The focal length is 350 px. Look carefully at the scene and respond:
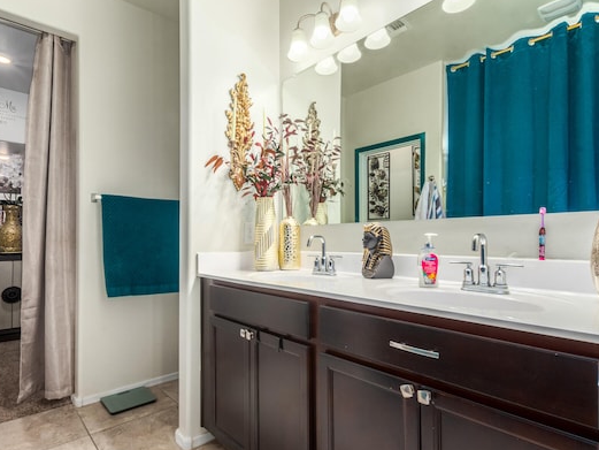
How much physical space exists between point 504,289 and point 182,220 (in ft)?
4.48

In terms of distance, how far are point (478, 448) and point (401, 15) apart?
163 cm

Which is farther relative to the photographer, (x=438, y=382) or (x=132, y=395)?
(x=132, y=395)

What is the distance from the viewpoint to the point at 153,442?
165cm

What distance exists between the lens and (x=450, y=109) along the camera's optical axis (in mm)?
1428

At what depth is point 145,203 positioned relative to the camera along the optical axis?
2235 mm

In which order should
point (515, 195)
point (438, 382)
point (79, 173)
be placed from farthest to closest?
point (79, 173) → point (515, 195) → point (438, 382)

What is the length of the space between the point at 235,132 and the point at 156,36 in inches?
48.3

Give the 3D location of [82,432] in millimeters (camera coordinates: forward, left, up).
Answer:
(1708, 1114, -1060)

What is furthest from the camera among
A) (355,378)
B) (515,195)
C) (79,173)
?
(79,173)

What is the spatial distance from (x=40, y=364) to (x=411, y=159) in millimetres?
2435

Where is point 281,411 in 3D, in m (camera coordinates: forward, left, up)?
(1.21, 0.07, -0.65)

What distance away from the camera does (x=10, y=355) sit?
272 cm

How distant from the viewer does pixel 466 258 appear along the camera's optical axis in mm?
1297

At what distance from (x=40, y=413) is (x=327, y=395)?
1821 mm

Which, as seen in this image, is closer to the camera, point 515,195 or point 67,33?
point 515,195

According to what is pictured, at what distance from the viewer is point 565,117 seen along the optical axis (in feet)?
3.87

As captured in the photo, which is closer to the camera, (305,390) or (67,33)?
(305,390)

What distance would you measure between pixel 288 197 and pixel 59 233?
1.41 m

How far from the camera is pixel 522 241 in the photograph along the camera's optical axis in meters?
1.24

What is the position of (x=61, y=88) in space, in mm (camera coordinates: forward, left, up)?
(2099, 1485, 853)

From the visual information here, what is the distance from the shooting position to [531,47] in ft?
4.10

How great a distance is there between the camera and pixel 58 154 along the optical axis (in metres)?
2.05
